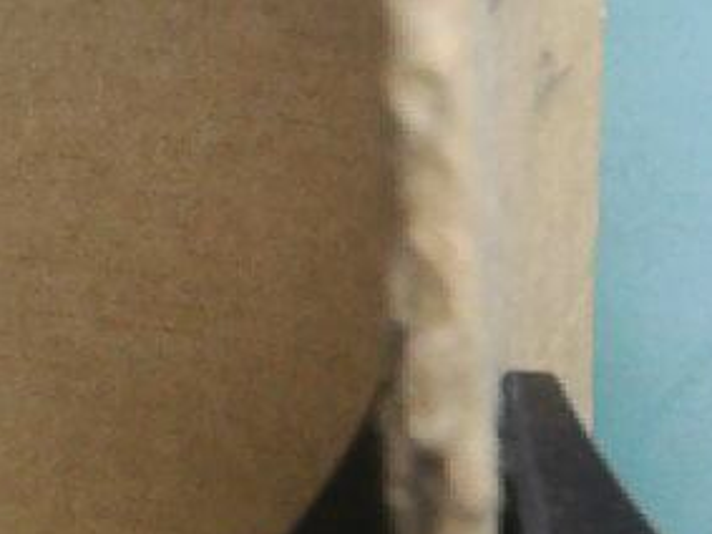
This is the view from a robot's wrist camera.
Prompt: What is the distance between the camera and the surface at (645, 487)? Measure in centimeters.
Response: 36 cm

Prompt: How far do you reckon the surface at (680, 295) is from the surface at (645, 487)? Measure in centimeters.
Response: 6 cm

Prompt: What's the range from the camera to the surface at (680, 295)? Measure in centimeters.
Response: 36 cm

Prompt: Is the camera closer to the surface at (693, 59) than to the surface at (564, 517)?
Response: no

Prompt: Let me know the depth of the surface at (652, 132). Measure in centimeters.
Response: 37 cm

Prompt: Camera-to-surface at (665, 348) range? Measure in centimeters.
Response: 36 cm

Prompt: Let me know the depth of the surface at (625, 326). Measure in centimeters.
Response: 37 cm

